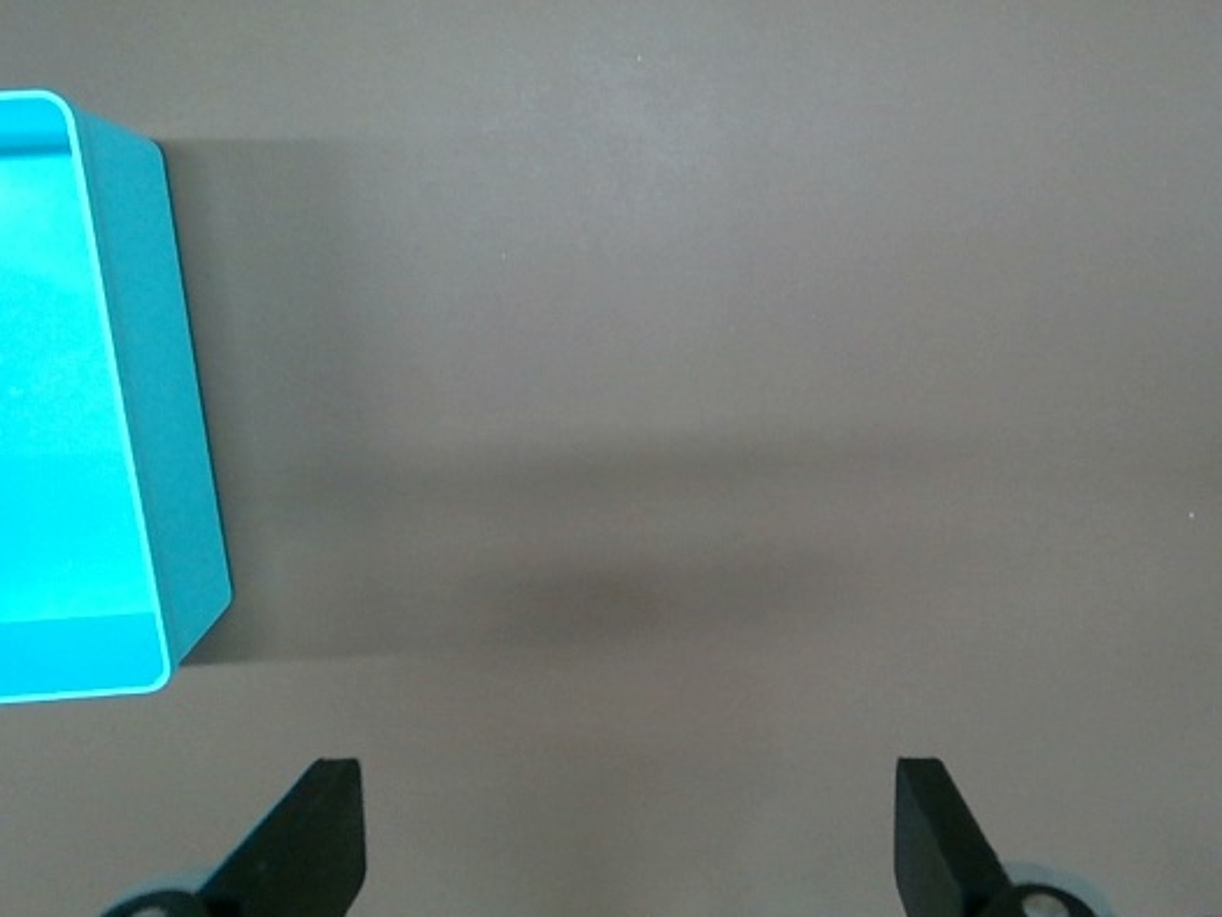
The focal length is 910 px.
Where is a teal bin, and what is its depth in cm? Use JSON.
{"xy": [80, 527], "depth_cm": 58.6}
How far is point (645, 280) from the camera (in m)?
0.574
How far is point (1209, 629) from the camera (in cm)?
64.5
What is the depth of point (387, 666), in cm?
61.9
